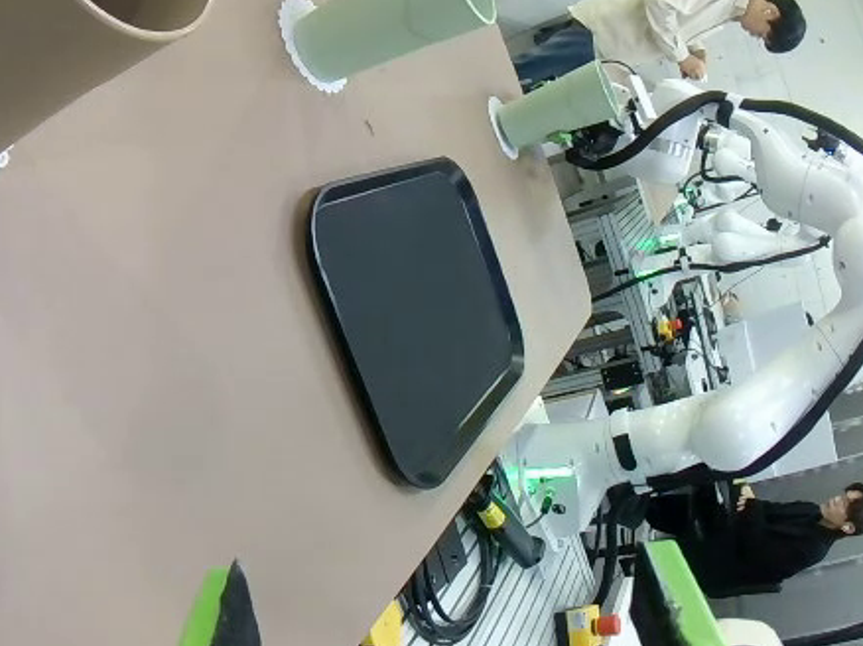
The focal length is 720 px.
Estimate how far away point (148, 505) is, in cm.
34.5
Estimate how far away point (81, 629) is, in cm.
28.6
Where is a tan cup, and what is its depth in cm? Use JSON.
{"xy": [46, 6], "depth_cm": 18.3}
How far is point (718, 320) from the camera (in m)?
2.919
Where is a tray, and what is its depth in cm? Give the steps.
Position in the image: (418, 308)
Edge pixels: (372, 174), (468, 450)
Size in pixels = sqrt((468 - 372)**2 + (450 - 174)**2) = 292 px
Actual size ~ 26.3 cm
Depth = focal length * actual size / size in pixels = 720 * 26.3 / 292 = 64.8 cm
